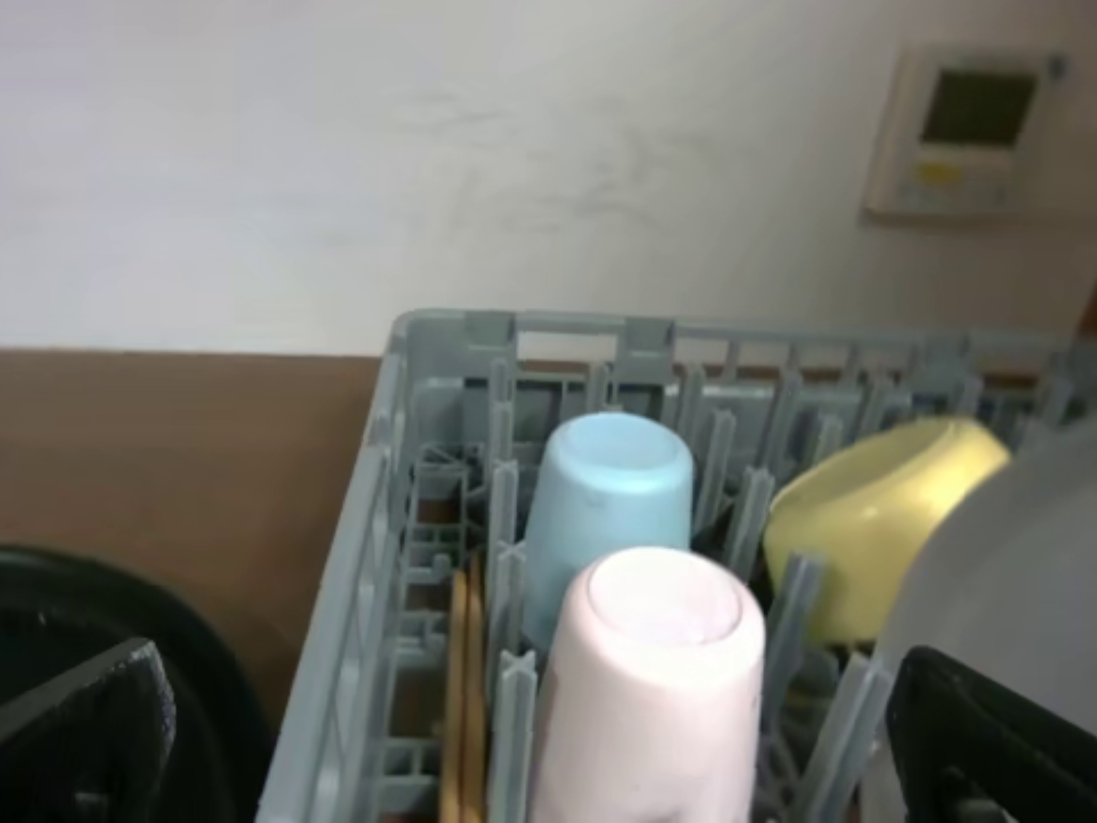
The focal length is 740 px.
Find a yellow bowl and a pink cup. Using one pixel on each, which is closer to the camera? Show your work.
Yellow bowl: pixel (862, 506), depth ≈ 27.3 cm
Pink cup: pixel (650, 693), depth ≈ 19.0 cm
Comparison: 19.0 < 27.3
Answer: pink cup
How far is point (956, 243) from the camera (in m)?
0.619
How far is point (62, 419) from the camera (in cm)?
50.3
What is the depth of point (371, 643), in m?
0.250
